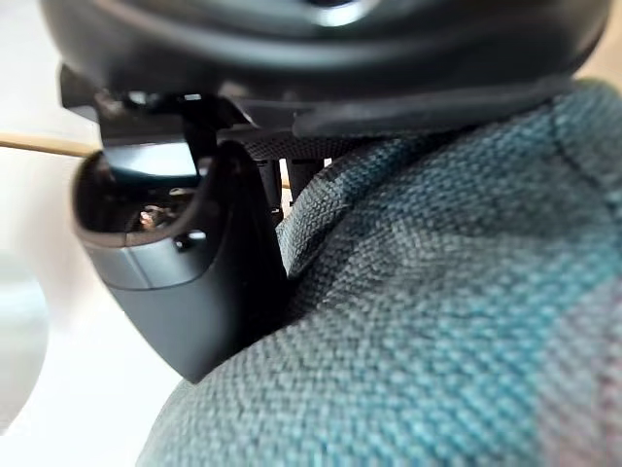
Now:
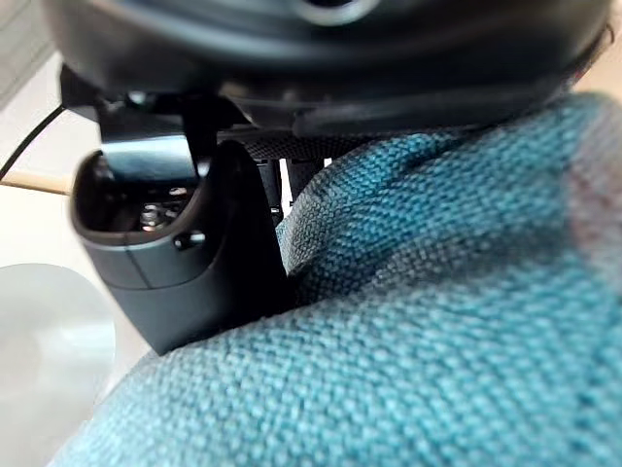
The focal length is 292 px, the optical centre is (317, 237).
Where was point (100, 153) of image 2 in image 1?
on the gripper
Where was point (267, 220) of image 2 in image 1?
on the gripper
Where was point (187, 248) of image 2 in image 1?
on the gripper
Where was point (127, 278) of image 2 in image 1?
on the gripper
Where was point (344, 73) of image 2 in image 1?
on the gripper
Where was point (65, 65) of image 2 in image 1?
on the gripper
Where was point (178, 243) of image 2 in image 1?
on the gripper
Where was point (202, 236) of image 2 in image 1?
on the gripper
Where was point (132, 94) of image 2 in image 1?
on the gripper
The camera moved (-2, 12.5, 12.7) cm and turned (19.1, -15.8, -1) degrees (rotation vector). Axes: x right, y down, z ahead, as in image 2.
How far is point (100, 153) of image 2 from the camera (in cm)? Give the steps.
Same point in image 1: it moves with the camera, so can't triangulate
Estimated depth ≈ 5.9 cm
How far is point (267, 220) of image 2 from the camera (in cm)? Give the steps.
Same point in image 1: it moves with the camera, so can't triangulate
Estimated depth ≈ 6.6 cm
